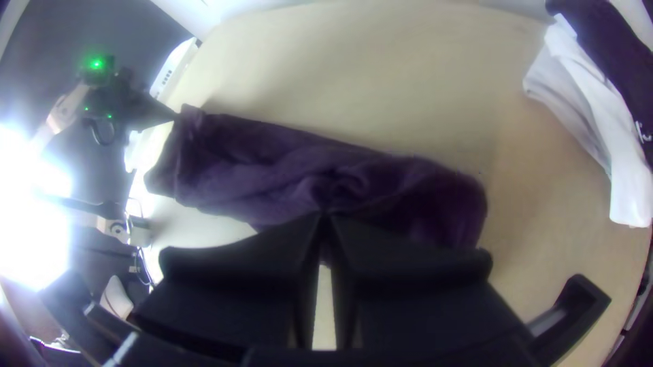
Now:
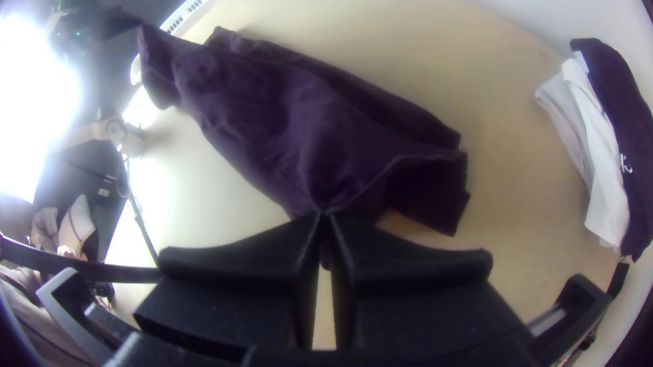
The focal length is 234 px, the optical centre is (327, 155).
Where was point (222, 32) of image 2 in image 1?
[187, 111]
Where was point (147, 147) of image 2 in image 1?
[154, 236]
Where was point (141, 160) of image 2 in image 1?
[151, 248]
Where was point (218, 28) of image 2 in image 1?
[184, 106]
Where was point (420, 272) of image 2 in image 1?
on the gripper
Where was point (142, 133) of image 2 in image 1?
[146, 222]
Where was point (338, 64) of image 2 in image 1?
[298, 122]
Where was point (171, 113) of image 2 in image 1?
[169, 202]
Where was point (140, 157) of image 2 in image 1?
[150, 245]
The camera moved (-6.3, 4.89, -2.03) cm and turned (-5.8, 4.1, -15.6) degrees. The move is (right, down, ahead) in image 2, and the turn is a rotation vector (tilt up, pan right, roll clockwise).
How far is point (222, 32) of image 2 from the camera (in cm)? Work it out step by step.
Same point in image 1: (187, 111)
Lens distortion: too large to triangulate
Depth ~ 43.1 cm
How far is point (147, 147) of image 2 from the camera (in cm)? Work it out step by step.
Same point in image 1: (154, 236)
Lens distortion: too large to triangulate
Depth ~ 43.3 cm
